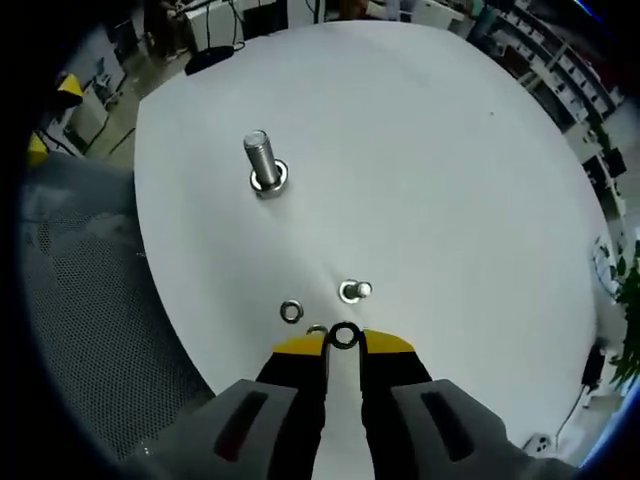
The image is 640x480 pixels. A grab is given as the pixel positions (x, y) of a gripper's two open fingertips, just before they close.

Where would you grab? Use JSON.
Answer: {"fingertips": [[240, 172], [286, 154]]}

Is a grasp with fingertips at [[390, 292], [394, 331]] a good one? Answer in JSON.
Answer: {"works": false, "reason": "misses"}

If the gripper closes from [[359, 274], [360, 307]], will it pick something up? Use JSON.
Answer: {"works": true}

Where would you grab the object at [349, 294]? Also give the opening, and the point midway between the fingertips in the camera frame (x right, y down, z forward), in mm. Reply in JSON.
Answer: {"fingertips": [[354, 270], [361, 311]], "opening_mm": 35, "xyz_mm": [19, 42, 170]}

